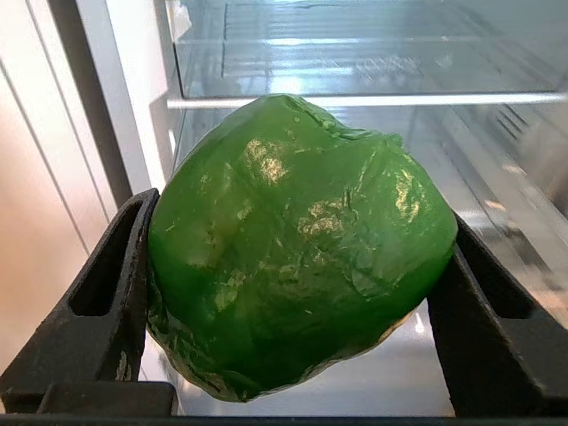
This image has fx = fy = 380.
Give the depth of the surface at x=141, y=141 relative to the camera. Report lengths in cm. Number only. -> 49.2
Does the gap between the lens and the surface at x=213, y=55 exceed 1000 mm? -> No
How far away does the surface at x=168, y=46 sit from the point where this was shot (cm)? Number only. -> 44.4
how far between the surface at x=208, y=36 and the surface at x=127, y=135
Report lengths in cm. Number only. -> 15.8
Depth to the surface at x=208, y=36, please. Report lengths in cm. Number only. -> 45.2
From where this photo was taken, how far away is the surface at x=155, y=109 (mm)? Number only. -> 487
